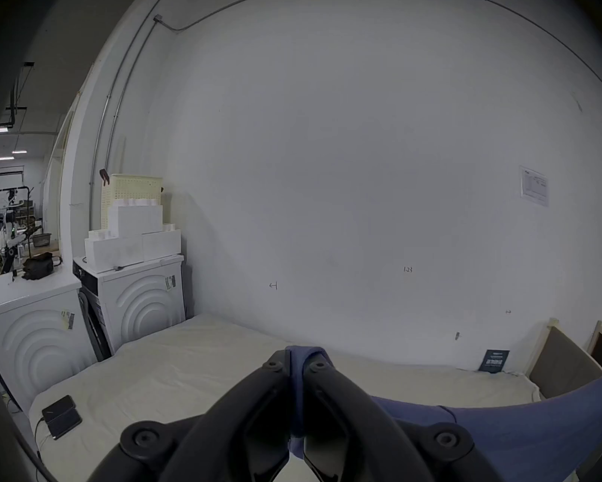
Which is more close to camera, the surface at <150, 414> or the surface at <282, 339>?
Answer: The surface at <150, 414> is closer to the camera.
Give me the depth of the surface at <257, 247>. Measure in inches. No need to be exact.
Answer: 44 in or so.
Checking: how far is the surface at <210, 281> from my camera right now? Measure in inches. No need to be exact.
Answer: The depth is 49 in.
